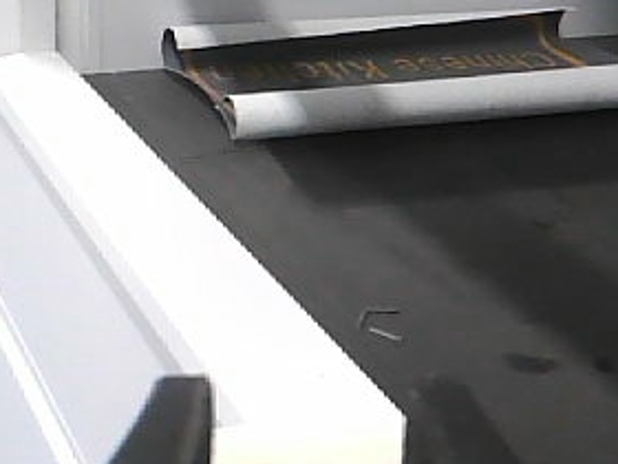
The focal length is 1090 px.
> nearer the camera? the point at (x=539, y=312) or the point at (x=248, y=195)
point at (x=539, y=312)
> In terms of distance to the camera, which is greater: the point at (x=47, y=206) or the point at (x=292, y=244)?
point at (x=47, y=206)
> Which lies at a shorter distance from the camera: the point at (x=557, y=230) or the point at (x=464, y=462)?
point at (x=464, y=462)
